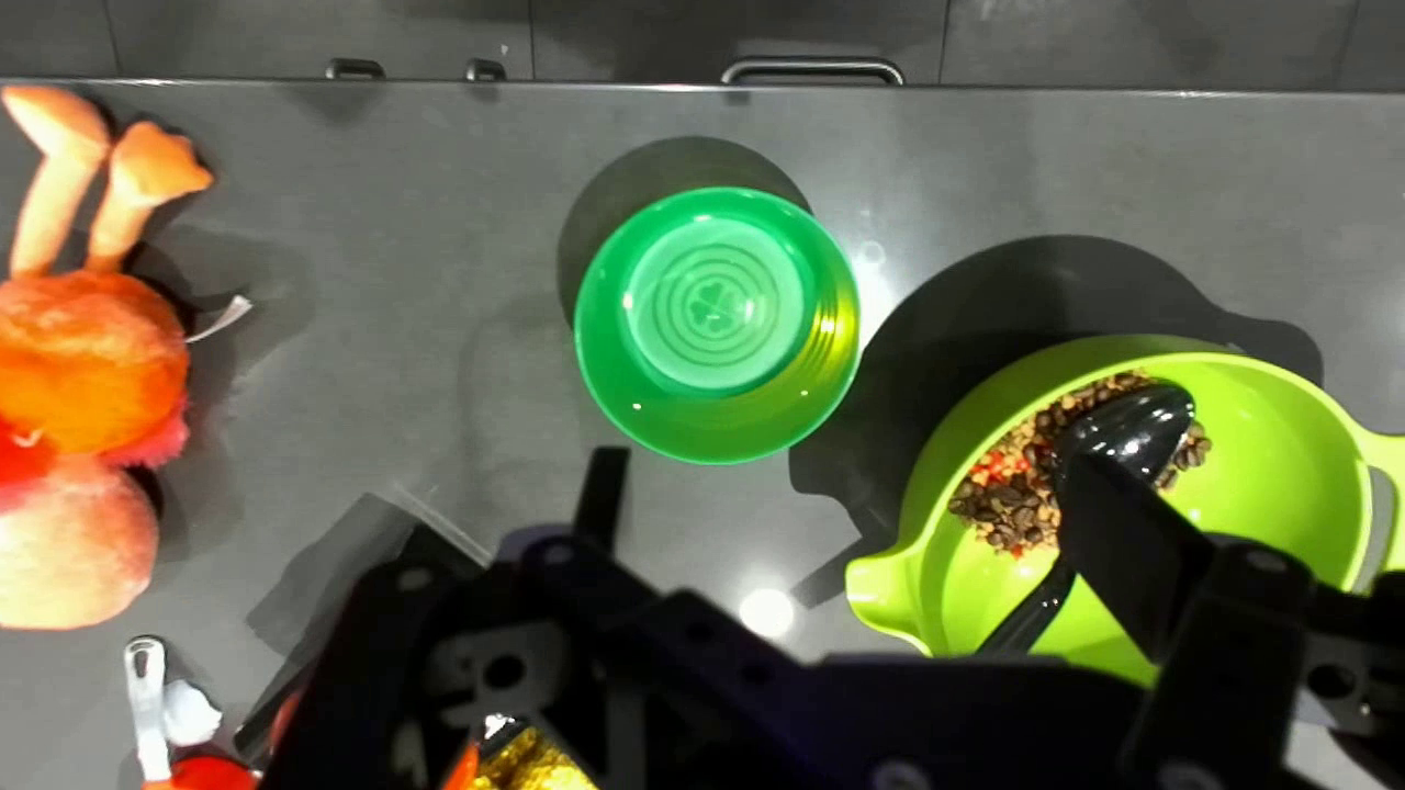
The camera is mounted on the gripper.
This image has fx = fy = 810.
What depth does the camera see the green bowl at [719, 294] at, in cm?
37 centimetres.
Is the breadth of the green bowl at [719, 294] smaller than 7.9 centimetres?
No.
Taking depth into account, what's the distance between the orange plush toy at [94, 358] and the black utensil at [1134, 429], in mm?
435 millimetres.
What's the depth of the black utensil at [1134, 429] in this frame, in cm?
36 centimetres.
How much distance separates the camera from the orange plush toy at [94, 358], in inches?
12 inches.
